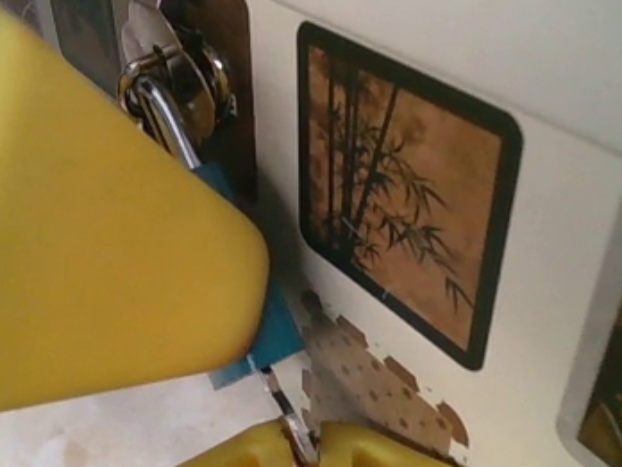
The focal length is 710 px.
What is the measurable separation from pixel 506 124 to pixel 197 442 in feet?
0.516

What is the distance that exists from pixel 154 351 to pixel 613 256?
1.57 inches

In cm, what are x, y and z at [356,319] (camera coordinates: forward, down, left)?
(8.2, 1.0, -0.5)

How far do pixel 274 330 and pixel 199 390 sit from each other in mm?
124

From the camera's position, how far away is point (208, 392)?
0.198 metres

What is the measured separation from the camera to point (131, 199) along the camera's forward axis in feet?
0.200

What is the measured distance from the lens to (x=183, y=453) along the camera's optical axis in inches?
7.43

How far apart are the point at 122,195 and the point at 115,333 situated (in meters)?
0.012

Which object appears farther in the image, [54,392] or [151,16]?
[151,16]

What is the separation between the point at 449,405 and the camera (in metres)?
0.074

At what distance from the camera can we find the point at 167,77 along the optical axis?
0.090m

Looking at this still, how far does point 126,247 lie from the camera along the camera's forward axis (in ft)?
0.200

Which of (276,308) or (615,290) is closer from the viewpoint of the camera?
(615,290)

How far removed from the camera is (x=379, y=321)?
78 mm

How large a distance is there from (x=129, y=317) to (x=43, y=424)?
167 millimetres

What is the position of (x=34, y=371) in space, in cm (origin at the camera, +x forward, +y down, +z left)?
(5.5, 1.1, 2.2)

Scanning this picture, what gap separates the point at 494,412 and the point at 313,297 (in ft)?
0.091

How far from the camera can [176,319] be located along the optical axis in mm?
67

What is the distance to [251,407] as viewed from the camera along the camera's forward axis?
19.1cm

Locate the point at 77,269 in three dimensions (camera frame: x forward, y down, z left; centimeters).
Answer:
(5.7, 0.3, 1.9)

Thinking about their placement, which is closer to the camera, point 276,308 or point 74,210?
point 74,210
